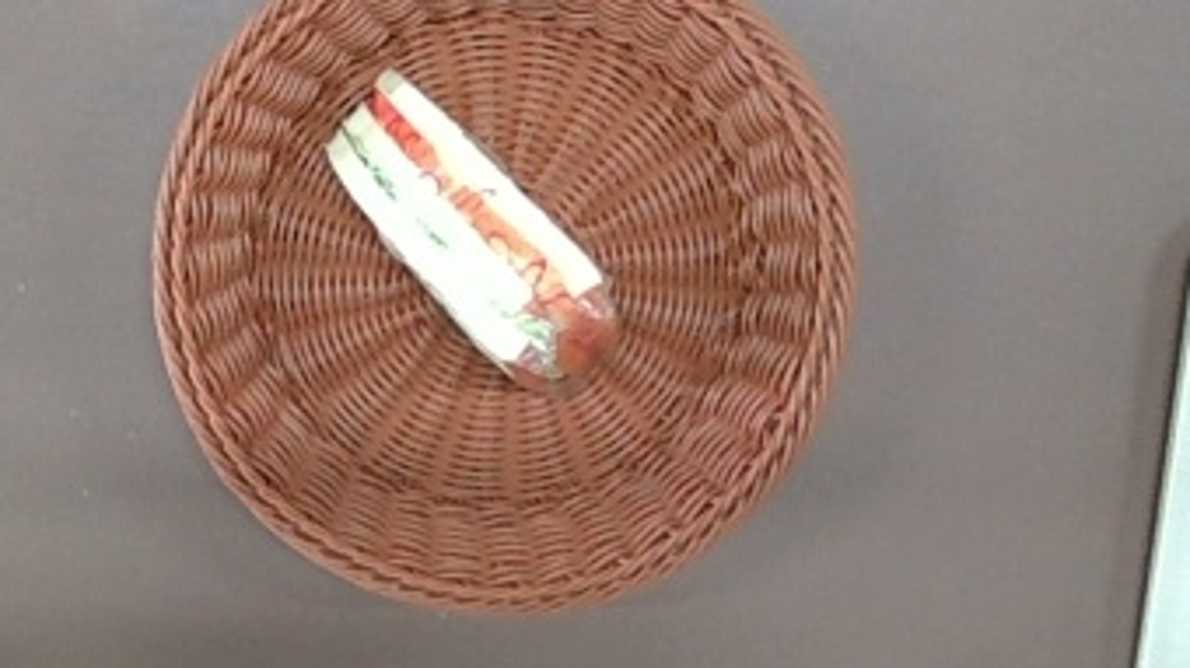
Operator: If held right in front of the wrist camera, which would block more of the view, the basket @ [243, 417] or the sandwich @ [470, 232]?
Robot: the basket
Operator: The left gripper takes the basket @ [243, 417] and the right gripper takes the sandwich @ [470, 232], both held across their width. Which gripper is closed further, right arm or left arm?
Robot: right arm
